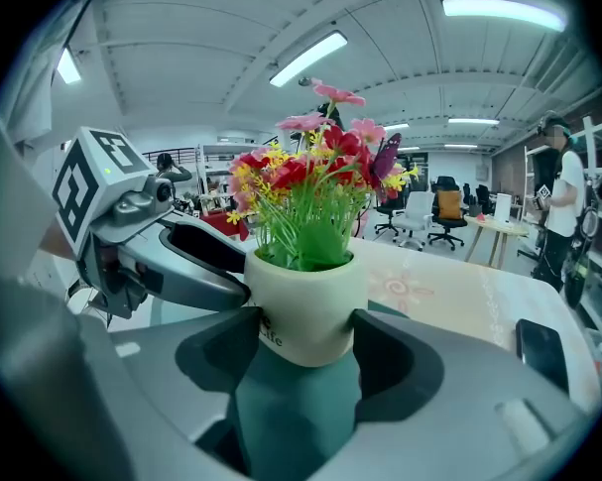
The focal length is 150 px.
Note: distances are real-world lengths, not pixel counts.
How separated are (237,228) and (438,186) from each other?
3200 millimetres

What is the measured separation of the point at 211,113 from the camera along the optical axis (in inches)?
92.26

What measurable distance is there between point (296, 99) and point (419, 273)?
3717 millimetres

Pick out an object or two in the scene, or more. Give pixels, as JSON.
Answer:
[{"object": "pot", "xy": [303, 316]}]

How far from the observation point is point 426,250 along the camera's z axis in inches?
71.88

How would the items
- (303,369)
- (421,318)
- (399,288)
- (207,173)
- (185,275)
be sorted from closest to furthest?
(185,275), (303,369), (421,318), (399,288), (207,173)

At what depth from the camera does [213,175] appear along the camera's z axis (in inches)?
87.06

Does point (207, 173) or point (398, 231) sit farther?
point (398, 231)

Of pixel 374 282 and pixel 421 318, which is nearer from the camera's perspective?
pixel 421 318

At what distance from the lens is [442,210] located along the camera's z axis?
183.4 centimetres

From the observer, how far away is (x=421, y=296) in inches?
6.85

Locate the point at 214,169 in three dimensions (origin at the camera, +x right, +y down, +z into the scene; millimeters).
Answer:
(-1354, -1106, 2046)

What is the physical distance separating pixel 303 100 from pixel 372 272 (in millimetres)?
3750

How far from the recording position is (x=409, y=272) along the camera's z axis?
0.771 feet

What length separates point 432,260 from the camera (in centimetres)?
25.5

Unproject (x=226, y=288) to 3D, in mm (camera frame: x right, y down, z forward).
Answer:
(-52, 33, 98)

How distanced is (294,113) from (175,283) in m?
4.33

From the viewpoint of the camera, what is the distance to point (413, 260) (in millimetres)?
270
